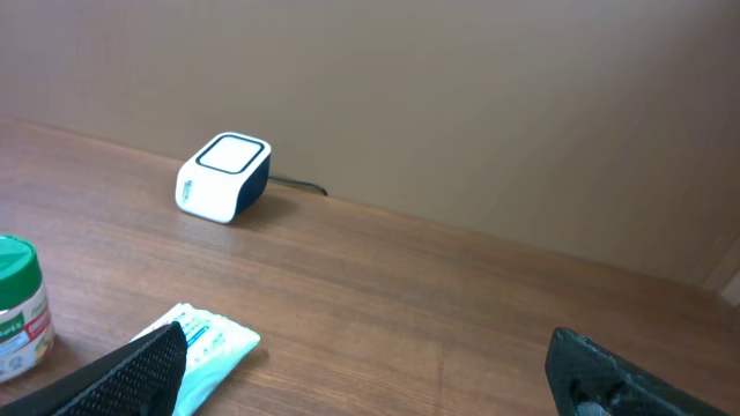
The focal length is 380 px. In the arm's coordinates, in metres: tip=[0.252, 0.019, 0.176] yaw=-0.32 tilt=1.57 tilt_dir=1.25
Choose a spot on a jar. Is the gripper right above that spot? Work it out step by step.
Jar: pixel (27, 328)
Spot straight below the gripper: below the picture
Error right in the picture ≈ -0.198 m
Error up in the picture ≈ 0.115 m
Picture right, in the arm's axes = (cos(yaw), sin(yaw)) = (cos(-0.32), sin(-0.32)) = (0.949, -0.315)
Picture up, in the arm's axes = (-sin(yaw), cos(yaw)) = (0.315, 0.949)
Move = error right × picture right + error up × picture up = -0.198 × (0.949, -0.315) + 0.115 × (0.315, 0.949) = (-0.152, 0.172) m
New position = tip + move = (0.252, 0.019) + (-0.152, 0.172) = (0.100, 0.191) m
Length of the move = √((-0.152)² + 0.172²) = 0.230 m
Lined up (within 0.02 m)? 0.230 ≥ 0.02, so no
